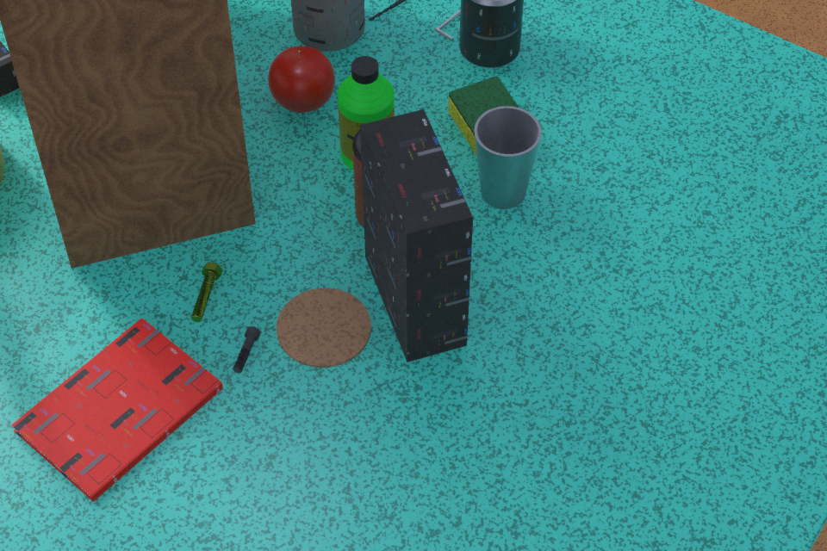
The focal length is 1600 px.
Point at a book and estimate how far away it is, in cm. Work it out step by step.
Pixel: (117, 408)
Endpoints: (51, 464), (181, 350)
Size in pixels = √((181 - 51)² + (464 - 350)²) = 173 px
True size ≈ 17.8 cm
Distance from the camera = focal length · true size / size in pixels = 1600 · 17.8 / 173 = 164.6 cm
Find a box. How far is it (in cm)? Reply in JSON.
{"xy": [416, 234], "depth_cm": 150.4}
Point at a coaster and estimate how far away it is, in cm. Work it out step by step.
Pixel: (323, 327)
Endpoints: (276, 327), (370, 327)
Size in pixels = 370 - 276 = 94 px
True size ≈ 10.0 cm
Distance from the camera = focal length · true size / size in pixels = 1600 · 10.0 / 94 = 170.2 cm
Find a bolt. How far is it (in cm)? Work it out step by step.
Pixel: (246, 348)
Endpoints: (237, 372), (255, 327)
Size in pixels = √((255 - 237)² + (372 - 327)²) = 48 px
True size ≈ 5.3 cm
Distance from the camera = focal length · true size / size in pixels = 1600 · 5.3 / 48 = 176.7 cm
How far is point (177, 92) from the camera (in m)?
1.59
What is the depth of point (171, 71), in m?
1.56
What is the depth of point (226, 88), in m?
1.60
